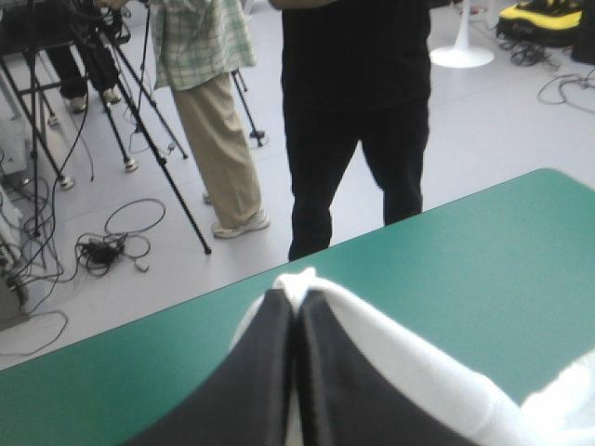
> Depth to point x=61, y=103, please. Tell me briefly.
Roughly 12.8 feet from the viewpoint.
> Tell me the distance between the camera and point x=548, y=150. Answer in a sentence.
That's 8.3 feet.
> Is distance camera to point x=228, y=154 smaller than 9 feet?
Yes.
